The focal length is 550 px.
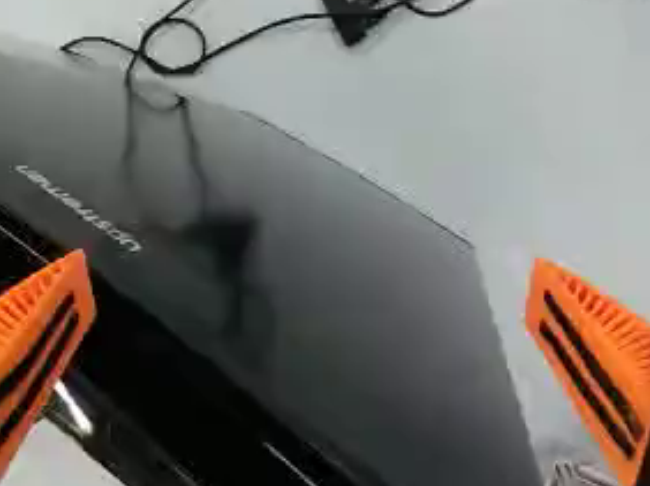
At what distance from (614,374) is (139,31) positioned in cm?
106.3

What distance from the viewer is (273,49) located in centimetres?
95.8

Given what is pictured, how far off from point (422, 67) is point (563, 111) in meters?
0.236

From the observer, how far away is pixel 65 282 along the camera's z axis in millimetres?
166

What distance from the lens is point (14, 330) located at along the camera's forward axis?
14.1 centimetres

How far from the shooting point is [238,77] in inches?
38.55

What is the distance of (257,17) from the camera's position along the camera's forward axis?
37.62 inches

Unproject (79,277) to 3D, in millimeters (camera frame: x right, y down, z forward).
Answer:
(-77, 10, 174)

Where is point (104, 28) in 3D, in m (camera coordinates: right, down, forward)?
(-0.435, -0.421, 1.022)

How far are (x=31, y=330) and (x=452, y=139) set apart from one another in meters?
0.850

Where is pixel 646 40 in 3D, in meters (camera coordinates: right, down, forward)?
(0.507, -0.319, 0.839)

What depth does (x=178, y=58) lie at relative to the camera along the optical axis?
3.276 feet

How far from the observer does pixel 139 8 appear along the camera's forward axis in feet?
3.284

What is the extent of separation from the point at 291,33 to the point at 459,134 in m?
0.348

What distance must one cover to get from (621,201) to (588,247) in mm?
88

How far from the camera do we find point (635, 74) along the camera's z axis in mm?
851

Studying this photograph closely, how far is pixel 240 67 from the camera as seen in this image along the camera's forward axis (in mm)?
976
